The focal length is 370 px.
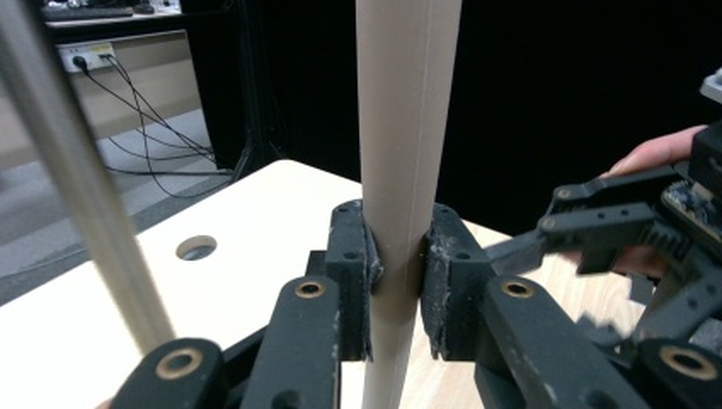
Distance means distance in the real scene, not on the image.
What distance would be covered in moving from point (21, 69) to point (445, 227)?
13.1 centimetres

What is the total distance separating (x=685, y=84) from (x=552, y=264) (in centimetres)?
62.2

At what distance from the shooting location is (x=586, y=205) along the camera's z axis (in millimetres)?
182

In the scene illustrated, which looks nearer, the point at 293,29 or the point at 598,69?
the point at 598,69

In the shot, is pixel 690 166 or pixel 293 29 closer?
pixel 690 166

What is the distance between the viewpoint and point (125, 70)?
1373 mm

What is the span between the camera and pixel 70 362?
0.324 meters

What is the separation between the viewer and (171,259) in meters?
0.439

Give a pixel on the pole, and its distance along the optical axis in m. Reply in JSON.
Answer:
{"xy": [67, 186], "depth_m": 0.131}

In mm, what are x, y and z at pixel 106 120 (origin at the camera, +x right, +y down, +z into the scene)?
(-971, -323, 1398)

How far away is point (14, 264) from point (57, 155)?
1629 mm

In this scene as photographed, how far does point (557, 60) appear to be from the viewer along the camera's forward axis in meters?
0.870

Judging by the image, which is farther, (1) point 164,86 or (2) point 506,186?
(1) point 164,86

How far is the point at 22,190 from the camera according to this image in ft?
5.519

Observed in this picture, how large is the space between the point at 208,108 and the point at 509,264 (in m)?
1.413

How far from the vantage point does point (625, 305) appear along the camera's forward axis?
403 millimetres

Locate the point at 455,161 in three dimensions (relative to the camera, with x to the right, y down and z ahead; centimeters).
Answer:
(29.1, -13.5, 114.4)

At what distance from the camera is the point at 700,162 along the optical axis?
14.7cm
